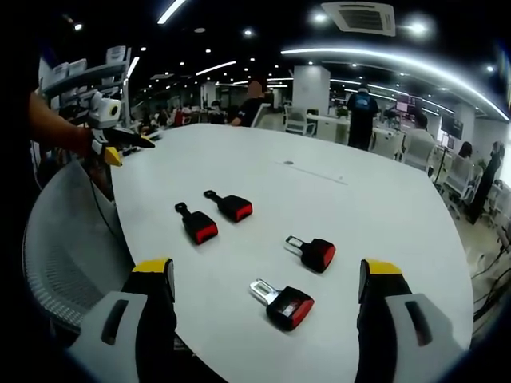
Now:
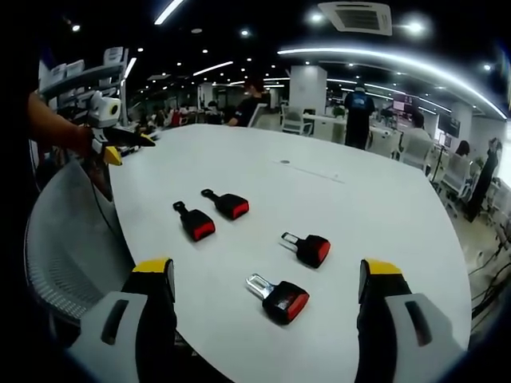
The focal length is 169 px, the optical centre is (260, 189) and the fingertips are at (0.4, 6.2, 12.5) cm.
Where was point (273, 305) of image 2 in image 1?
[277, 311]
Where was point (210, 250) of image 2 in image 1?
[213, 253]
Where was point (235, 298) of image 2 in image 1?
[238, 303]
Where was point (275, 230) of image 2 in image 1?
[279, 234]
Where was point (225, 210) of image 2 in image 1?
[228, 212]
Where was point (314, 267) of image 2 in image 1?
[319, 272]
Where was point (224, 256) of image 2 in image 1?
[227, 260]
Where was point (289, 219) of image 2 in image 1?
[292, 220]
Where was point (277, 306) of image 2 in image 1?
[281, 313]
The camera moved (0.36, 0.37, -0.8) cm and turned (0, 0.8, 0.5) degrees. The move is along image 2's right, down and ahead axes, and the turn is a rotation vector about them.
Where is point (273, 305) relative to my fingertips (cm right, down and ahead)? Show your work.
In image 1: (277, 311)
Lens distortion: too large to triangulate
Depth ≈ 17.1 cm
Right of the camera ≈ 1.7 cm
Down from the camera ≈ 14.2 cm
Offset = (right, down, depth) − fingertips = (1.7, 14.2, 17.1) − (0.4, 6.2, 12.5) = (1.3, 8.0, 4.6) cm
Is that point where the fingertips would close? no
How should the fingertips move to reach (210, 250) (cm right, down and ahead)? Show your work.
In image 1: (213, 253)
Lens distortion: small
With the camera's turn undone = (213, 253) rotated by (0, -0.8, -0.5) degrees = (211, 254)
Parallax in y = 254 − 250 = 4 px, too small to triangulate
Depth ≈ 28.3 cm
Right of the camera ≈ -9.0 cm
Down from the camera ≈ 10.9 cm
Offset = (right, down, depth) − fingertips = (-9.0, 10.9, 28.3) − (0.4, 6.2, 12.5) = (-9.4, 4.7, 15.8) cm
Is that point where the fingertips would close? no
